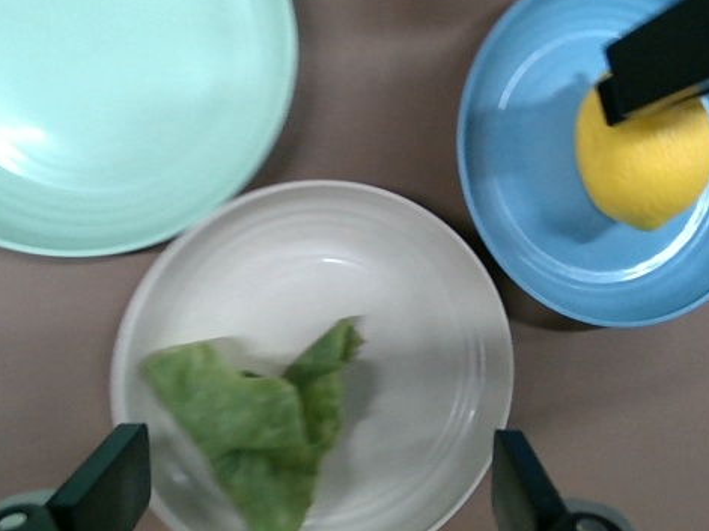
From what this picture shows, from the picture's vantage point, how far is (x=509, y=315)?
1.074 ft

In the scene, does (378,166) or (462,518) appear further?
(462,518)

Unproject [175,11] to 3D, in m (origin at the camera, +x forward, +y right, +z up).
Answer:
(0.279, -0.088, 0.125)

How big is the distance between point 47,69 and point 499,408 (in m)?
0.277

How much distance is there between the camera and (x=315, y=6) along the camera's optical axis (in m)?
0.294

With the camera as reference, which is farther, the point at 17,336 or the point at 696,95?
the point at 17,336

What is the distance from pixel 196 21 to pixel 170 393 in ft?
0.592

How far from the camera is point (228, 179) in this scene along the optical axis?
27.4cm

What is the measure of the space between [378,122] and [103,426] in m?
0.208

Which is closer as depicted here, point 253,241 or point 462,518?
point 253,241

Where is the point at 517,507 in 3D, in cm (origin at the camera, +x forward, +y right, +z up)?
(12.7, 3.5, -5.2)

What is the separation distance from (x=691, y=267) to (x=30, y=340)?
35.3 cm

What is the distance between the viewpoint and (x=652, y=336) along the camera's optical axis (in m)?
0.347

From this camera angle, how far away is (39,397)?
286 mm

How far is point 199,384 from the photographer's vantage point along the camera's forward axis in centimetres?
27.8

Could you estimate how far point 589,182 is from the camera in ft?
0.932

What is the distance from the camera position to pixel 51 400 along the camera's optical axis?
0.941 ft

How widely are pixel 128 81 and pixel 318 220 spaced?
11.4 cm

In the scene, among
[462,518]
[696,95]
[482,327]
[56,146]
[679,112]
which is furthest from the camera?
[462,518]

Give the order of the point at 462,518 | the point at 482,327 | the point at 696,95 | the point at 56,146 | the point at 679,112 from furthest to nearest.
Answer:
the point at 462,518
the point at 482,327
the point at 56,146
the point at 679,112
the point at 696,95

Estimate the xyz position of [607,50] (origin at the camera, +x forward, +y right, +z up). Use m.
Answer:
(0.223, 0.099, 0.085)

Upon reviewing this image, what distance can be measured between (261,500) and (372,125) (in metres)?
0.193

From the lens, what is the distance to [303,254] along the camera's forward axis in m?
0.300
